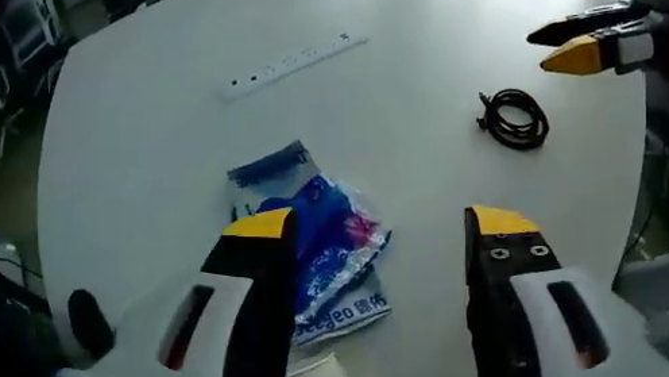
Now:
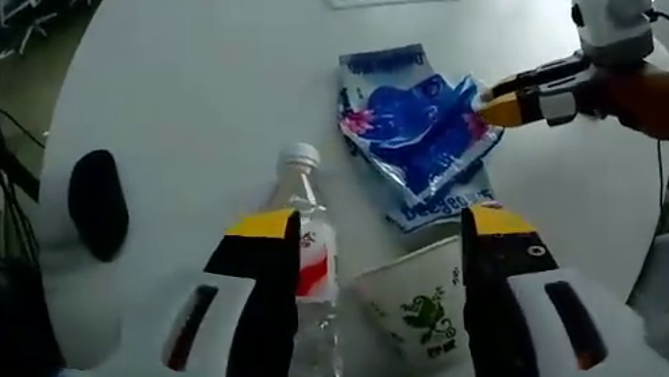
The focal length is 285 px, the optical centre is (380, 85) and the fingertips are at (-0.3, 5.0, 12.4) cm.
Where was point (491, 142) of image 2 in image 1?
[378, 246]
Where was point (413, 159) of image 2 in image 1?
[296, 277]
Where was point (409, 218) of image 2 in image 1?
[298, 333]
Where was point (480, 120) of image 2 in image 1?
[366, 222]
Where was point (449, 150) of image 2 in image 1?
[331, 265]
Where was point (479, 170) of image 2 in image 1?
[370, 274]
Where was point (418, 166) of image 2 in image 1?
[300, 285]
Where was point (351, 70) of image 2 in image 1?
[239, 185]
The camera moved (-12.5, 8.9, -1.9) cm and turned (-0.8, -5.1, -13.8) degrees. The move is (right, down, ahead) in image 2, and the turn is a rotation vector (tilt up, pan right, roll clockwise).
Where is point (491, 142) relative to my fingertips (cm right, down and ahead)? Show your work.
Same point in image 1: (378, 246)
Lens distortion: too large to triangulate
Depth by eye ≈ 25.3 cm
Right of the camera ≈ 10.5 cm
Down from the camera ≈ 5.4 cm
Offset = (right, down, depth) − fingertips = (10.5, 5.4, 25.3) − (-0.3, 5.0, 12.4) = (10.8, 0.4, 12.9) cm
Between the fingers? no
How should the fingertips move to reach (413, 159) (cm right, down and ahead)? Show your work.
Same point in image 1: (296, 277)
Lens distortion: too large to triangulate
Depth by eye ≈ 23.1 cm
Right of the camera = (x − centre x) × depth ÷ focal length = (413 − 380) × 23.1 ÷ 285 = 2.7 cm
Down from the camera = (y − centre y) × depth ÷ focal length = (159 − 85) × 23.1 ÷ 285 = 6.0 cm
Offset = (right, down, depth) − fingertips = (2.7, 6.0, 23.1) − (-0.3, 5.0, 12.4) = (3.0, 1.0, 10.7) cm
Between the fingers? no
